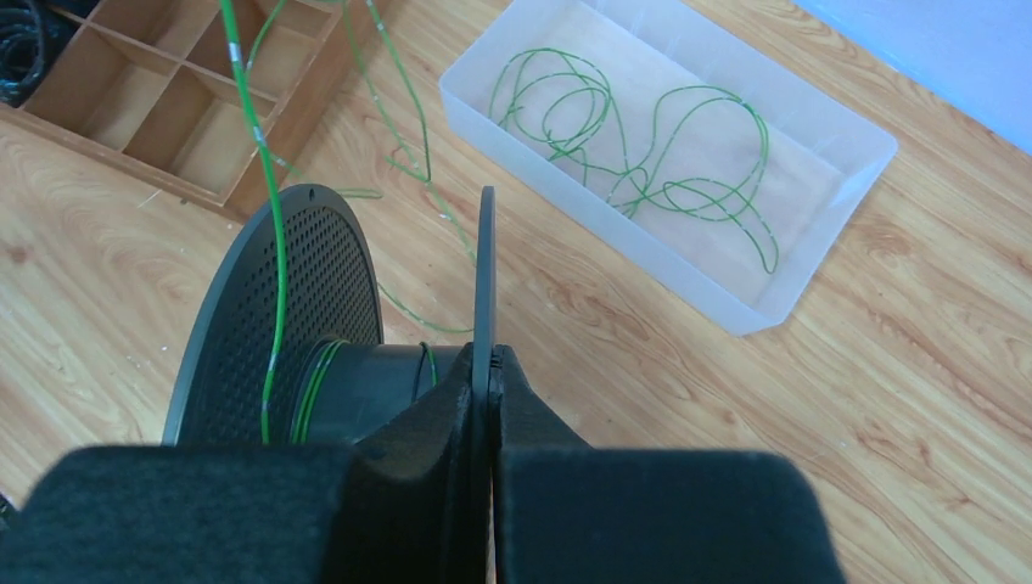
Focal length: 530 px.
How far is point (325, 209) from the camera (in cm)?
18.4
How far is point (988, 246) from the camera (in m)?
0.41
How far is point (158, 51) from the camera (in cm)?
39.4
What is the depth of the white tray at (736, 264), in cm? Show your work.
Physical size ~ 18.4 cm
Opposite edges: (592, 230), (724, 30)
Size in the image = sqrt((724 - 592)**2 + (230 - 30)**2) = 240 px
Depth = focal length * physical size / size in the image = 530 * 18.4 / 240 = 40.6 cm
